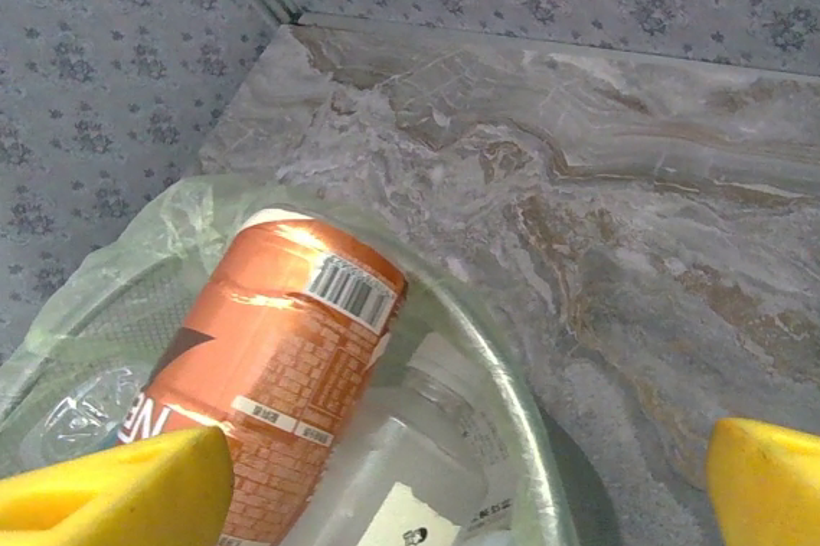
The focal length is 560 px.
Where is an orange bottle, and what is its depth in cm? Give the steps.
Position in the image: (277, 345)
Opposite edges: (172, 342), (332, 439)
Span in the image = √((332 − 172)² + (439 − 342)²) = 187 px
Real span ≈ 5.2 cm
Distance = focal length × real span ÷ span in the image = 560 × 5.2 ÷ 187 = 15.6 cm
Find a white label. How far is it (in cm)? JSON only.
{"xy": [405, 545], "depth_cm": 17.5}
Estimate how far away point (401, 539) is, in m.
0.17
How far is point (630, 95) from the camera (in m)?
0.53
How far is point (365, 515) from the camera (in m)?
0.17
